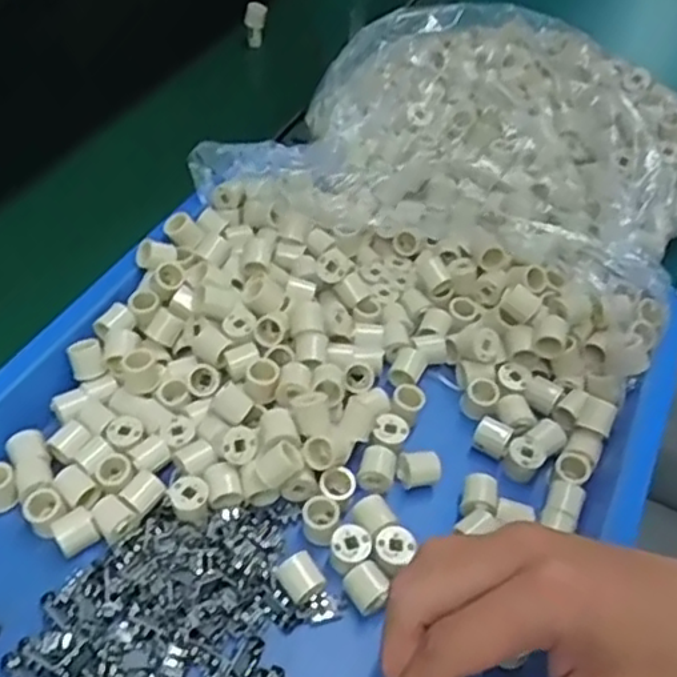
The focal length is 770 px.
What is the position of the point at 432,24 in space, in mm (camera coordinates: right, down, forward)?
(75, -252, 619)

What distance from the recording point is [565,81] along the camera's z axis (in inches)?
22.72

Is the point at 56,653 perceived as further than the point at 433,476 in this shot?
No

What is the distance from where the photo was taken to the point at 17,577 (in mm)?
384

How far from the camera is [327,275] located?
503mm

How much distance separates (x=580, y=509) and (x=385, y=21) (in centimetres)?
39.5

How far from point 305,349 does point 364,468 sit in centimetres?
7.9

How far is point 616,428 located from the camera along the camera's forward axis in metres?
0.46

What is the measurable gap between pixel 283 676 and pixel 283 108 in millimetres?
641

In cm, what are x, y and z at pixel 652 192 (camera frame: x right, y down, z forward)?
(22.0, -10.2, 55.0)

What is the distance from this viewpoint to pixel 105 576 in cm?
38.1

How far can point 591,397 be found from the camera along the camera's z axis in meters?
0.46

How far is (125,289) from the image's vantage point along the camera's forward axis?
0.49m

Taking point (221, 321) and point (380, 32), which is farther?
point (380, 32)

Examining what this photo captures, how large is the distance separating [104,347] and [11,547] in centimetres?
12.4

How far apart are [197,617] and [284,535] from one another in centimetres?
6.2

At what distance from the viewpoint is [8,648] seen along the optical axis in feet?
1.18

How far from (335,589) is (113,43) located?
1.28 metres

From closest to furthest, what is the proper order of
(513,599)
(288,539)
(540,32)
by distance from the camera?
(513,599), (288,539), (540,32)

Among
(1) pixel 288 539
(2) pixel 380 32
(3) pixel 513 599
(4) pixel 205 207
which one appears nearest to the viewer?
(3) pixel 513 599

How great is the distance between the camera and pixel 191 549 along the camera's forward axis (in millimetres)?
388

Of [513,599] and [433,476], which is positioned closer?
[513,599]

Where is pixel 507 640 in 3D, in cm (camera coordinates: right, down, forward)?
(5.8, 10.4, 27.3)
